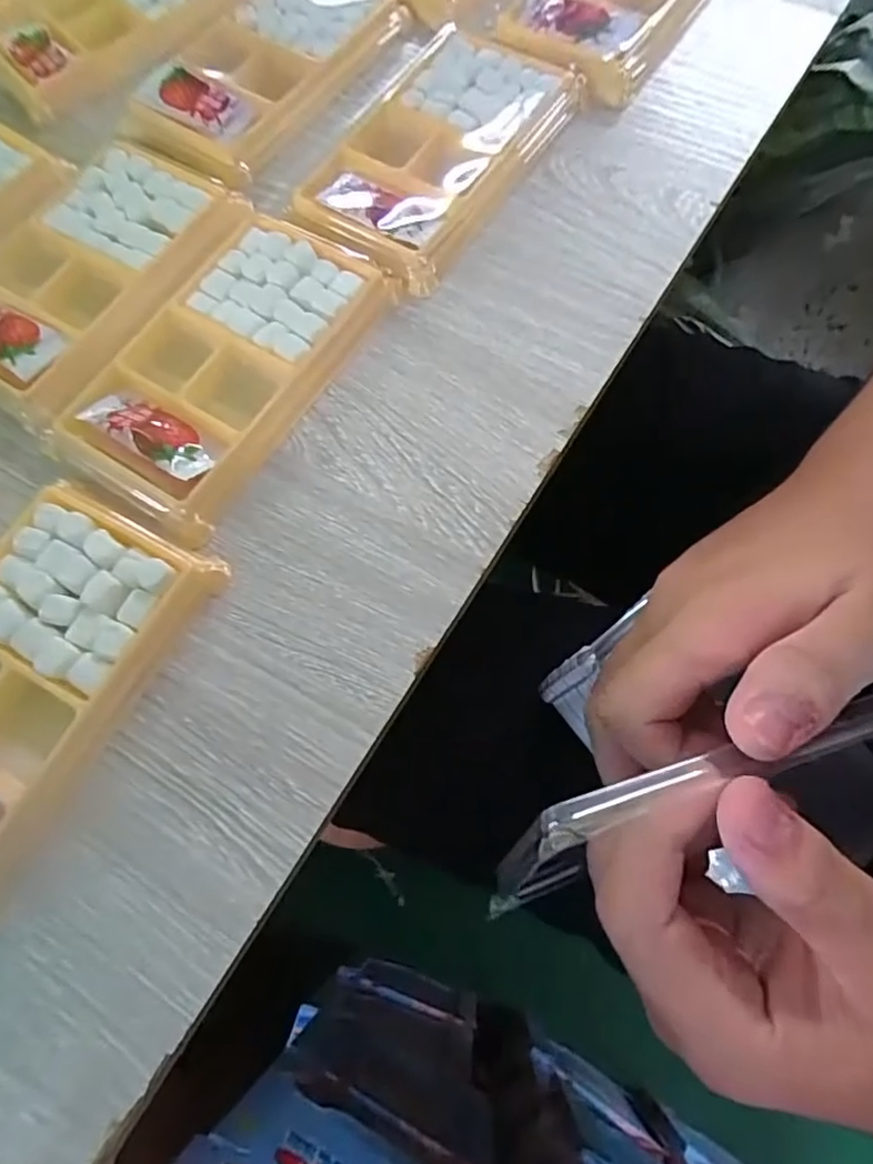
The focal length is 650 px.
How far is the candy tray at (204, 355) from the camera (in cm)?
25.8
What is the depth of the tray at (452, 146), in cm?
28.8
